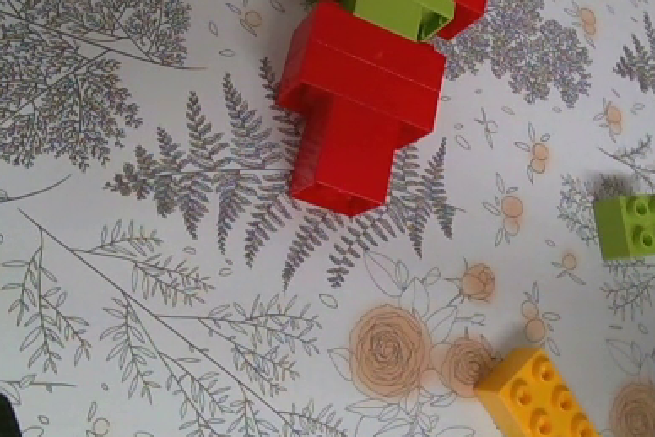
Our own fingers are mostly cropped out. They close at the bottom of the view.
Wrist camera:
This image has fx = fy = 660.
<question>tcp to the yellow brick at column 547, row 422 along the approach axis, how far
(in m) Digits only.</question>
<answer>0.142</answer>
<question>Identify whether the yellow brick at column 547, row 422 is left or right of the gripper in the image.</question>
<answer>right</answer>
